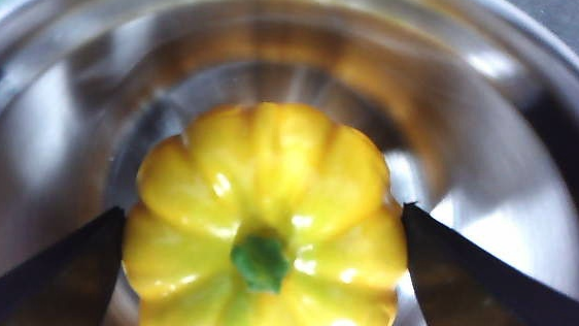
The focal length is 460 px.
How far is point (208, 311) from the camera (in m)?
0.101
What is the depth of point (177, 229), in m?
0.106
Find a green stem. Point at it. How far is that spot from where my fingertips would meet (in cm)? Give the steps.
Where the fingertips would meet: at (265, 221), depth ≈ 12.3 cm
Green stem: at (259, 260), depth ≈ 9.6 cm
Ahead = object depth − fingertip depth = 9.6 − 12.3 = -2.7 cm
Right of the fingertips ≈ -0.2 cm
Down from the fingertips ≈ 0.1 cm
Distance = √(ahead² + right² + down²) = √((-2.7)² + (-0.2)² + 0.1²) = 2.7 cm
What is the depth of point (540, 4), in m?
0.206
